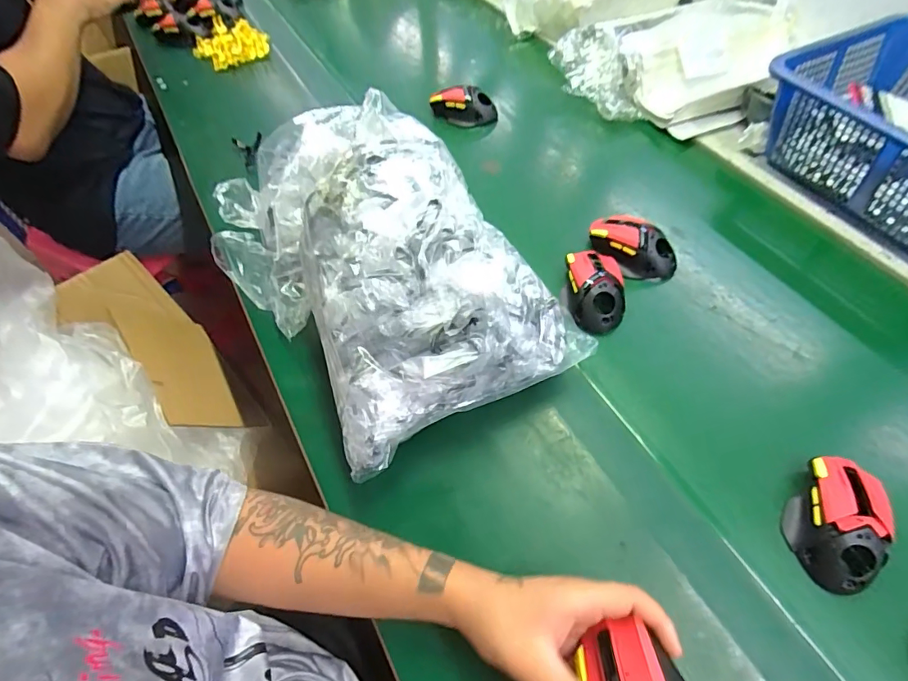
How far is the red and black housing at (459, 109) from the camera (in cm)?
77.9
